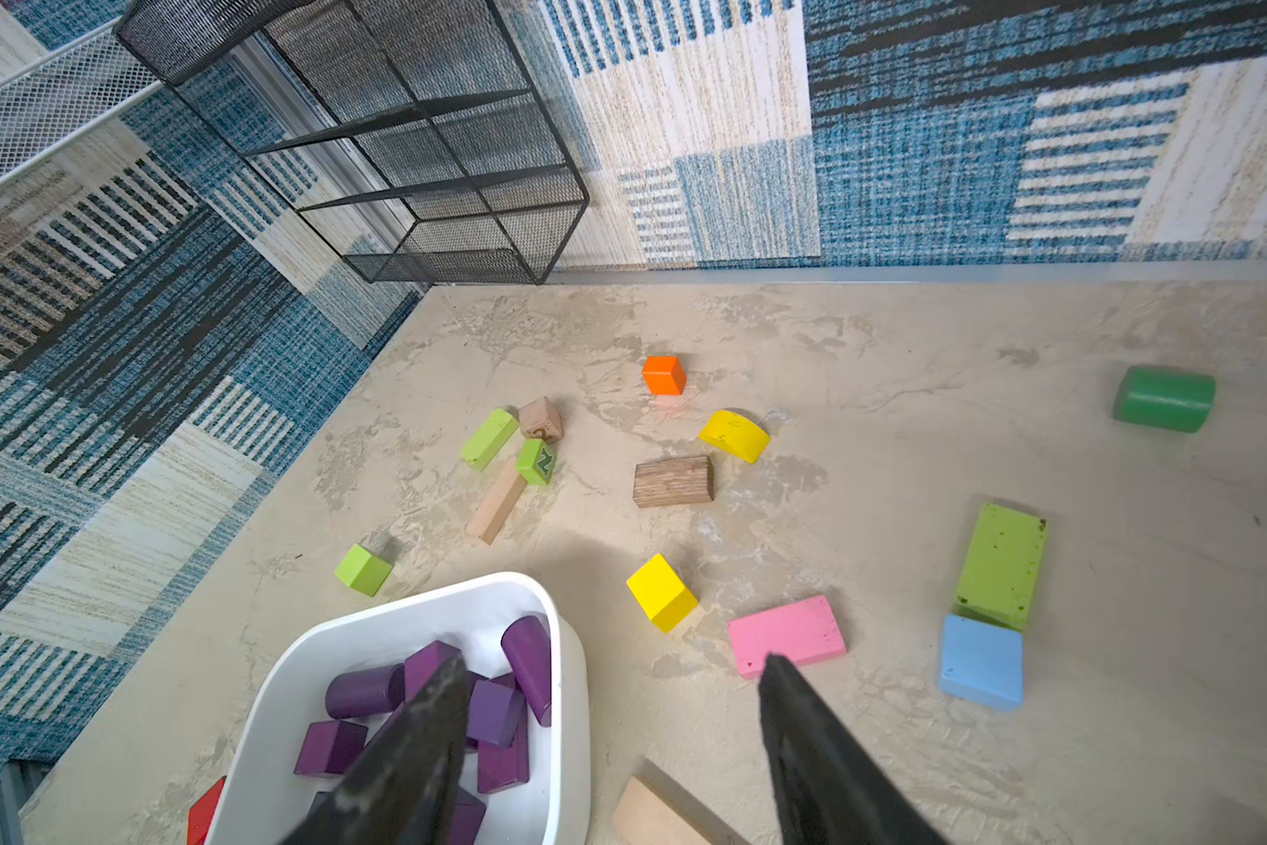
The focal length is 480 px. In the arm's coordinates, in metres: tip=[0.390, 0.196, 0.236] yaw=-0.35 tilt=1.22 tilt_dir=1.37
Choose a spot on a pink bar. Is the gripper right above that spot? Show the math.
Pink bar: pixel (794, 631)
Going straight down, the gripper lands at: (781, 805)
Gap right in the image: about 0.026 m
Gap up in the image: about 0.074 m
Image right, in the arm's axes = (cos(yaw), sin(yaw)) = (cos(-0.35), sin(-0.35)) = (0.939, -0.343)
Image up, in the arm's axes = (-sin(yaw), cos(yaw)) = (0.343, 0.939)
Move = gap right * image right + gap up * image up = 0.026 * (0.939, -0.343) + 0.074 * (0.343, 0.939) = (0.050, 0.061) m
Target = tip + move = (0.390, 0.196) + (0.050, 0.061) = (0.440, 0.257) m
Distance to move = sqrt(0.050^2 + 0.061^2) = 0.079 m
Lined up (within 0.02 m)? 0.079 >= 0.02, so no
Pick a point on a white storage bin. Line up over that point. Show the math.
White storage bin: pixel (461, 614)
Going straight down, the gripper lands at: (781, 805)
Gap right in the image: about -0.201 m
Gap up in the image: about 0.108 m
Image right, in the arm's axes = (cos(yaw), sin(yaw)) = (cos(-0.35), sin(-0.35)) = (0.939, -0.343)
Image up, in the arm's axes = (-sin(yaw), cos(yaw)) = (0.343, 0.939)
Move = gap right * image right + gap up * image up = -0.201 * (0.939, -0.343) + 0.108 * (0.343, 0.939) = (-0.152, 0.170) m
Target = tip + move = (0.390, 0.196) + (-0.152, 0.170) = (0.238, 0.366) m
Distance to move = sqrt((-0.152)^2 + 0.170^2) = 0.228 m
Lined up before moving (within 0.02 m)? 0.228 >= 0.02, so no
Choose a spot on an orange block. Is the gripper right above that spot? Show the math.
Orange block: pixel (662, 371)
Going straight down, the gripper lands at: (781, 805)
Gap right in the image: about -0.033 m
Gap up in the image: about 0.281 m
Image right, in the arm's axes = (cos(yaw), sin(yaw)) = (cos(-0.35), sin(-0.35)) = (0.939, -0.343)
Image up, in the arm's axes = (-sin(yaw), cos(yaw)) = (0.343, 0.939)
Move = gap right * image right + gap up * image up = -0.033 * (0.939, -0.343) + 0.281 * (0.343, 0.939) = (0.065, 0.275) m
Target = tip + move = (0.390, 0.196) + (0.065, 0.275) = (0.455, 0.471) m
Distance to move = sqrt(0.065^2 + 0.275^2) = 0.283 m
Lined up (within 0.02 m)? 0.283 >= 0.02, so no
